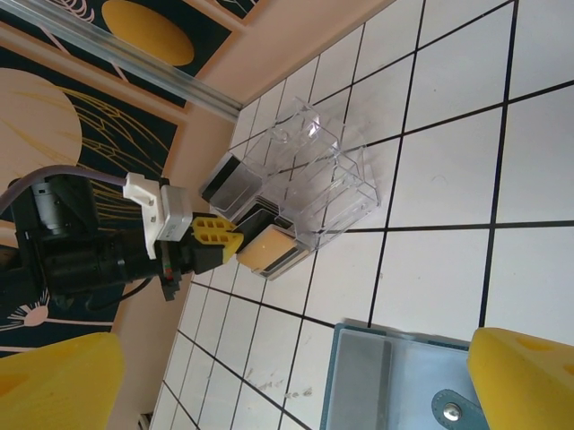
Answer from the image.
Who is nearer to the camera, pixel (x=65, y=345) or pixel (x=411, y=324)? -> Pixel (x=65, y=345).
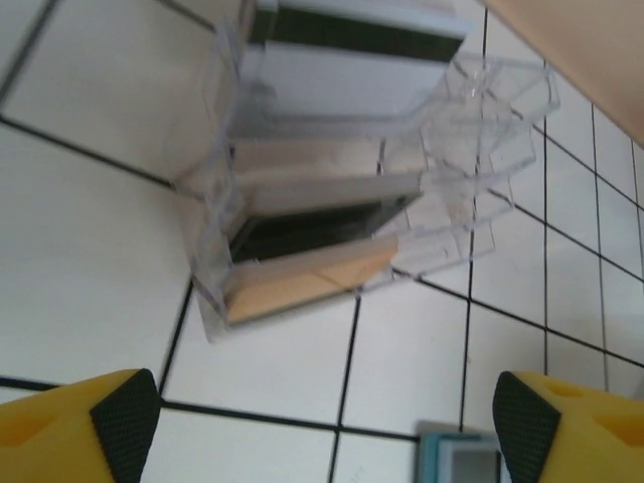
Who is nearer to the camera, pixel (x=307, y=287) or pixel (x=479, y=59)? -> Pixel (x=307, y=287).
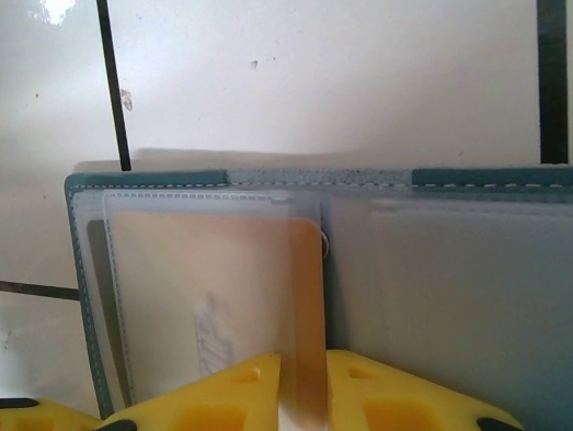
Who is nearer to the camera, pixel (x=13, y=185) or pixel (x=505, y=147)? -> Pixel (x=505, y=147).
